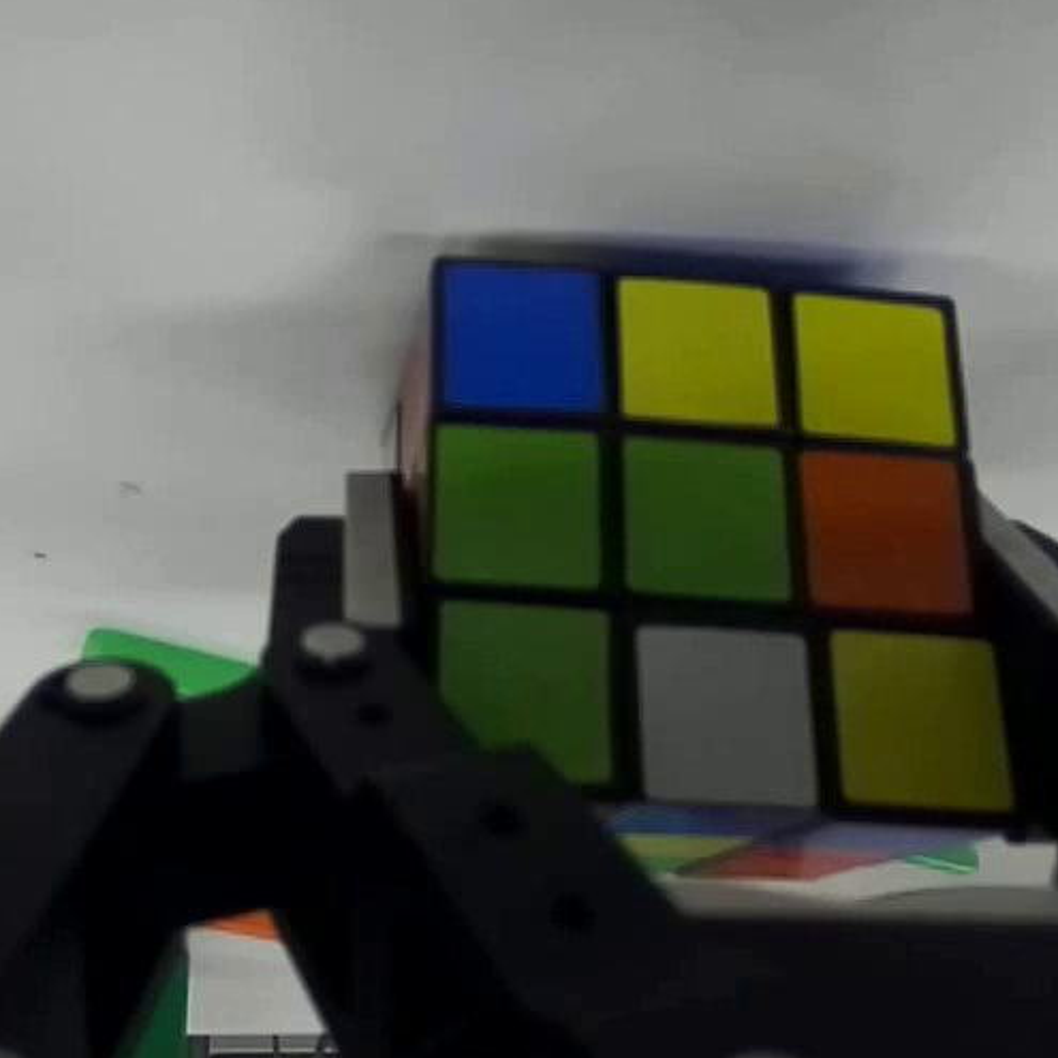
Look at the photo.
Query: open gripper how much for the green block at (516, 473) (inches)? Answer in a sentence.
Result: The green block at (516, 473) has a width of 0.6 inches.
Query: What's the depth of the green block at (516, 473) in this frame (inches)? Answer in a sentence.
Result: The distance from the camera to the green block at (516, 473) is 5.8 inches.
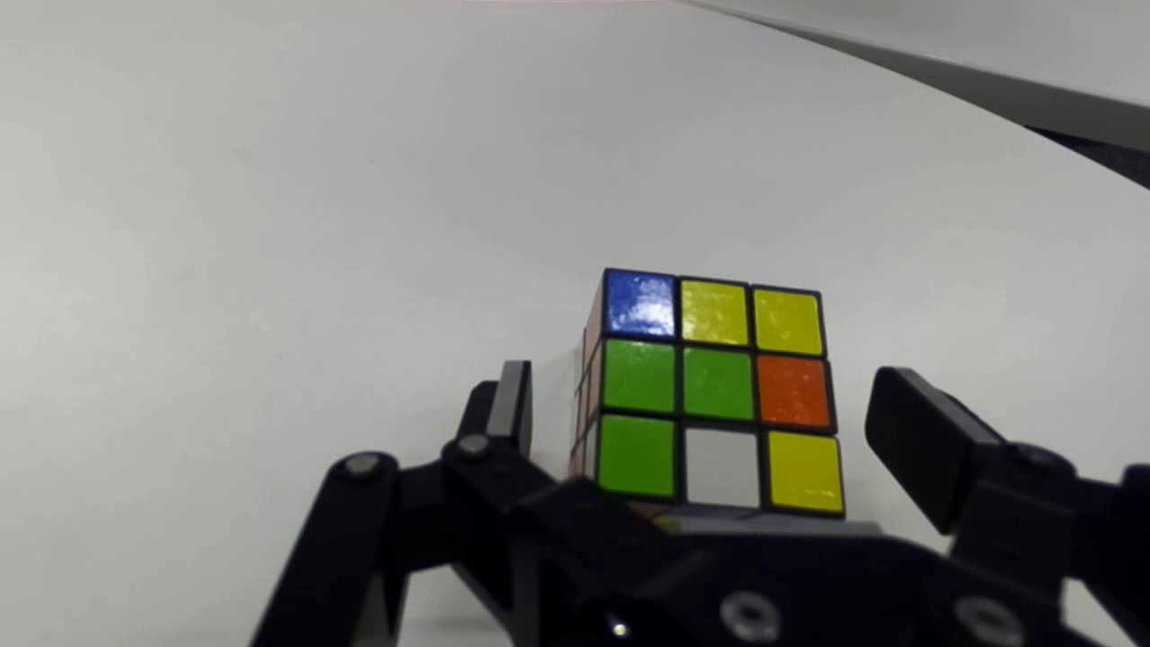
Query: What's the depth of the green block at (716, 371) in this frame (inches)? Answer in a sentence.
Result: The distance from the camera to the green block at (716, 371) is 5.4 inches.
